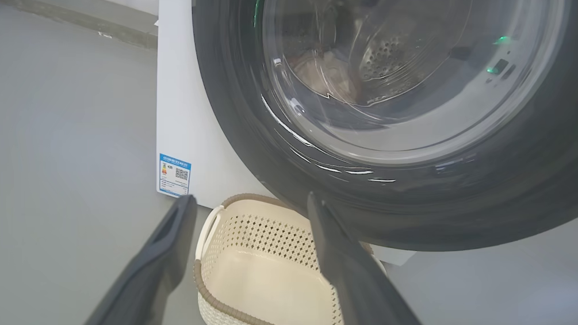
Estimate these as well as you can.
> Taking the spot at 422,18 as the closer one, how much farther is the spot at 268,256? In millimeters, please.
roughly 203 mm
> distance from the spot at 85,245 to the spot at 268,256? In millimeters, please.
roughly 342 mm
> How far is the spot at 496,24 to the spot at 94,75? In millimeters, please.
roughly 931 mm
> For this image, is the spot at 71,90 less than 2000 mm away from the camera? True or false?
true
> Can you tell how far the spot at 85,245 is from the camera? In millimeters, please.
roughly 467 mm
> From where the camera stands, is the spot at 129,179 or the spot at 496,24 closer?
the spot at 496,24
